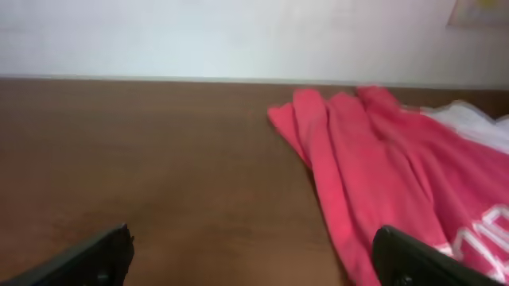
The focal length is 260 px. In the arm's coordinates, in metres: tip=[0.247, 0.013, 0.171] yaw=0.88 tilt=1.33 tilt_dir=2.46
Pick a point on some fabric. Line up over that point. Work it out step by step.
Fabric: pixel (407, 177)
Going straight down, the gripper lands: below the picture
Gap right in the picture ≈ 0.194 m
Gap up in the picture ≈ 0.178 m
Picture right, in the arm's axes = (cos(yaw), sin(yaw)) = (cos(0.88), sin(0.88)) = (0.637, 0.771)
Picture up, in the arm's axes = (-sin(yaw), cos(yaw)) = (-0.771, 0.637)
Move = gap right × picture right + gap up × picture up = 0.194 × (0.637, 0.771) + 0.178 × (-0.771, 0.637) = (-0.014, 0.263) m
Target = tip + move = (0.247, 0.013) + (-0.014, 0.263) = (0.233, 0.276) m
Length of the move = √((-0.014)² + 0.263²) = 0.263 m
Lined up before moving (within 0.02 m)? 0.263 ≥ 0.02, so no
